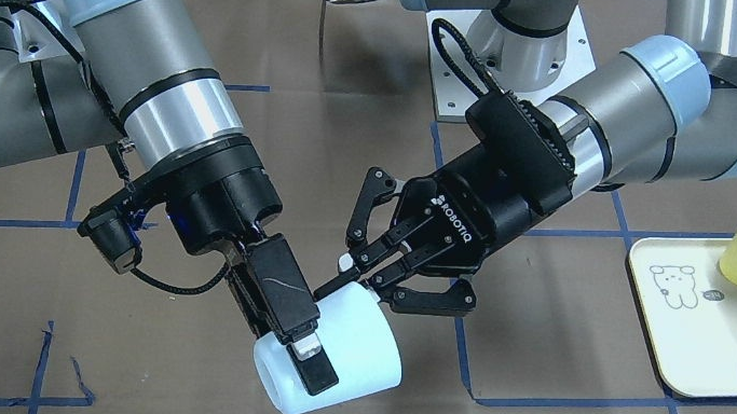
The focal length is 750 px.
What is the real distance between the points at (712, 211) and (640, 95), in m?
0.564
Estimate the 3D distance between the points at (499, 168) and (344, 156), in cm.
52.3
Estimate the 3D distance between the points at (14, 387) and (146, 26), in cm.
50.9
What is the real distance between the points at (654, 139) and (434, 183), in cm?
16.9
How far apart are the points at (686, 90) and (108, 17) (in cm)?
41.3
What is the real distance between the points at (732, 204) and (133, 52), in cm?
87.0
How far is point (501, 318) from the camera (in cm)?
92.2
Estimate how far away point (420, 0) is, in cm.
96.2
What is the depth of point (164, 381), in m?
0.862
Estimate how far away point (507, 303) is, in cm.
93.8
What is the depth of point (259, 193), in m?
0.504
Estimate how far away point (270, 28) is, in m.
1.148
